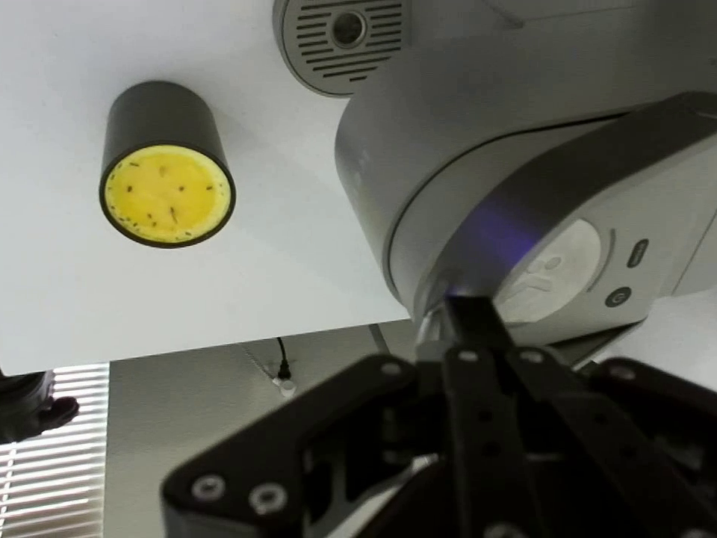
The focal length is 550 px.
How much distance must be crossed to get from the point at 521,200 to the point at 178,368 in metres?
1.030

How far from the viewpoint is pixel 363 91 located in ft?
0.826

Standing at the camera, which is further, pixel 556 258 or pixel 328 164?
pixel 328 164

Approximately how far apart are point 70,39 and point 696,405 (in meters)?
0.437

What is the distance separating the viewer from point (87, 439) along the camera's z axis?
1033 mm

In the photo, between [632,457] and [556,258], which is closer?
[632,457]

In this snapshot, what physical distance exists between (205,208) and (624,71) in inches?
11.43

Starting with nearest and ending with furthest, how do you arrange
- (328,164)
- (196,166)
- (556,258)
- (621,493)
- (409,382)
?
(621,493)
(409,382)
(556,258)
(196,166)
(328,164)

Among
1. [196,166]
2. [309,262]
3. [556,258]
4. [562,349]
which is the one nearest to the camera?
[556,258]

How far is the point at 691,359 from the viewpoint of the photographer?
71.1cm

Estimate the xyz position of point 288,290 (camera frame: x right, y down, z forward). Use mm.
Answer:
(-79, 24, 623)

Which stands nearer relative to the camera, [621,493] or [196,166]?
[621,493]

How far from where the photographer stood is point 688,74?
0.222m

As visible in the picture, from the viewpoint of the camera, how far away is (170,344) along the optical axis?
2.063ft

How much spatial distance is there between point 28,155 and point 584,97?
0.418 meters

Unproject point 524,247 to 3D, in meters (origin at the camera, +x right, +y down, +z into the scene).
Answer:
(0.051, -0.007, 0.166)

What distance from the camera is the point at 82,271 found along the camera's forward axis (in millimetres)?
529

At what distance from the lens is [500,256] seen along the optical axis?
16.9 centimetres

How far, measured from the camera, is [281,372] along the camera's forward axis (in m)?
1.102

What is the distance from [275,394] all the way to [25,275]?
0.639m

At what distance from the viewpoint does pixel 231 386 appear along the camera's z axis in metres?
1.083

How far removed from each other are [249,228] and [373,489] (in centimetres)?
45.5

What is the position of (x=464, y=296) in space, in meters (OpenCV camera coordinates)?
(0.033, 0.008, 0.167)
